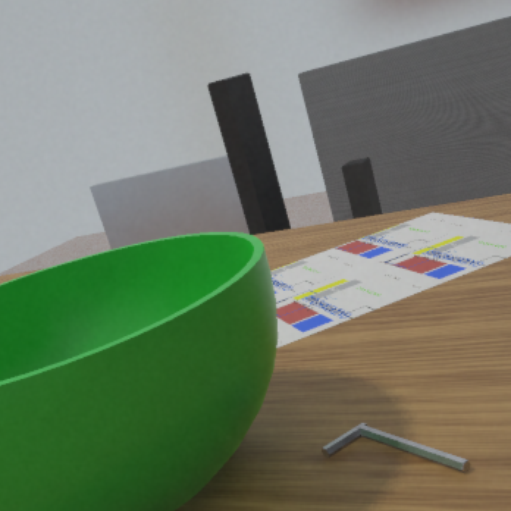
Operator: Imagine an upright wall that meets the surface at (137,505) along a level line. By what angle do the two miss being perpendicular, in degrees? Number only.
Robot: 50
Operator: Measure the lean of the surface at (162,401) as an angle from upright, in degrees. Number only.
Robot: 8
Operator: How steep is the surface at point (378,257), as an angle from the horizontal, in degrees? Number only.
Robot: 0
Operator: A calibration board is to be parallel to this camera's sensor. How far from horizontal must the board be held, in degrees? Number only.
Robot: 77
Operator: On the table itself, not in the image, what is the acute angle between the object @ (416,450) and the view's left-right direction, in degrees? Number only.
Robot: 56
